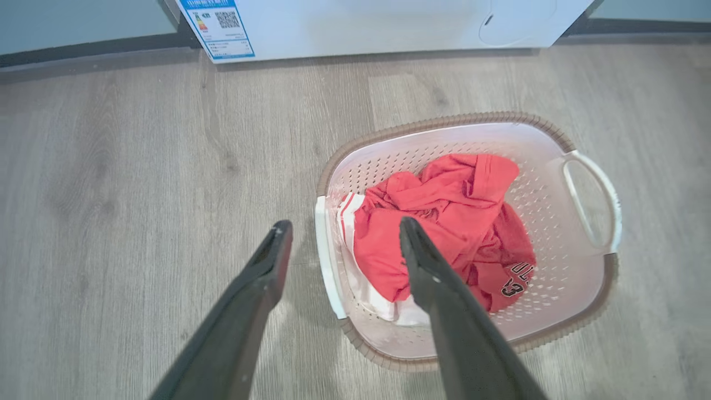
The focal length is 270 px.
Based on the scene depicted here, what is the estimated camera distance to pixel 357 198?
36.1 cm

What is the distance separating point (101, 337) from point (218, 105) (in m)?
0.382

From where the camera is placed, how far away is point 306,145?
1.448 feet

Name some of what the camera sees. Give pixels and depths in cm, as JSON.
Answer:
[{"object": "laundry basket", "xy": [555, 267], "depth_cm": 32.7}, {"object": "garment", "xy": [444, 222], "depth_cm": 35.0}, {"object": "floor", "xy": [138, 195], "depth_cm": 41.4}, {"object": "washing machine", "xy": [360, 28], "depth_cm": 39.8}]

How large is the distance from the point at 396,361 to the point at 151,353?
0.344 m

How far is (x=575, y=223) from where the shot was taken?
0.998 ft

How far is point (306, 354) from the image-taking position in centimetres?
37.0

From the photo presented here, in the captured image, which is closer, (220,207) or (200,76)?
(220,207)

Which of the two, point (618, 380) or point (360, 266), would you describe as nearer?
point (360, 266)

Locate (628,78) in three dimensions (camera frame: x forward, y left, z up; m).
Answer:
(0.519, -0.552, 0.230)

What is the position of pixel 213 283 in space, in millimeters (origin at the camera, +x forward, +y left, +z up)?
(387, 202, -130)

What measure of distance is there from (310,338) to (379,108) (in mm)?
371

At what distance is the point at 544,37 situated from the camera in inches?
18.06

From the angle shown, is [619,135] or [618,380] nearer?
[618,380]

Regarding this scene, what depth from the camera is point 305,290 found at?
38.8 cm

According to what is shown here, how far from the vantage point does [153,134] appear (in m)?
0.438

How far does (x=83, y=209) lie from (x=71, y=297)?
0.428ft

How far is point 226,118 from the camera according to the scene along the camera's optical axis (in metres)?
0.449
